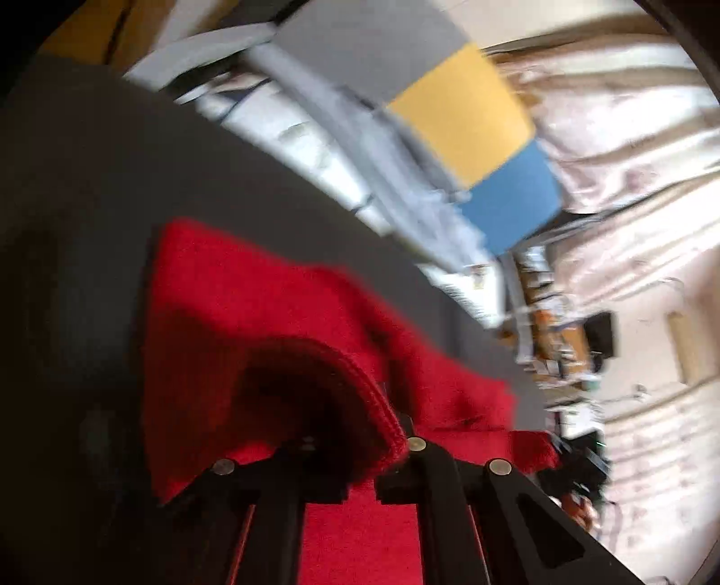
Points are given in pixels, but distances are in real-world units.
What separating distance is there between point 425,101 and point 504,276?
0.73 meters

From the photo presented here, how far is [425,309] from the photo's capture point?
1.136 ft

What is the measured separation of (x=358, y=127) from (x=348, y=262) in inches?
15.32

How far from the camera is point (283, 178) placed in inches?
9.33

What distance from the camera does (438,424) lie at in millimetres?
241

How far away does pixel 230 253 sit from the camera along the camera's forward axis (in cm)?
16.5

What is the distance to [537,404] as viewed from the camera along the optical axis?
716mm

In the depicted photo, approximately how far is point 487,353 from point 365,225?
0.33 meters

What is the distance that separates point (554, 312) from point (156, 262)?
5.636 feet

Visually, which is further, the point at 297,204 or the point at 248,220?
the point at 297,204

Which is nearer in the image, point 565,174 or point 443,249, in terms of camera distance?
point 443,249

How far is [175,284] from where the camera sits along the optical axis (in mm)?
134

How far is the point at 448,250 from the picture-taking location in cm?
66.6

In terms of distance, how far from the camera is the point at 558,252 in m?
1.14

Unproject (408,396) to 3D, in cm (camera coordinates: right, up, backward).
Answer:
(4.3, -7.1, -22.8)

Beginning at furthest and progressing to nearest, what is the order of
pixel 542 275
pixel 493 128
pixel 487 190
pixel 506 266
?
pixel 542 275 → pixel 506 266 → pixel 487 190 → pixel 493 128

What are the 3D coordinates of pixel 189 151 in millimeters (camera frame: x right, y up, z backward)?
(-139, 134, -168)

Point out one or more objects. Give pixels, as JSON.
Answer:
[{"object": "dark grey table", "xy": [90, 203]}, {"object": "red knitted garment", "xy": [279, 315]}]
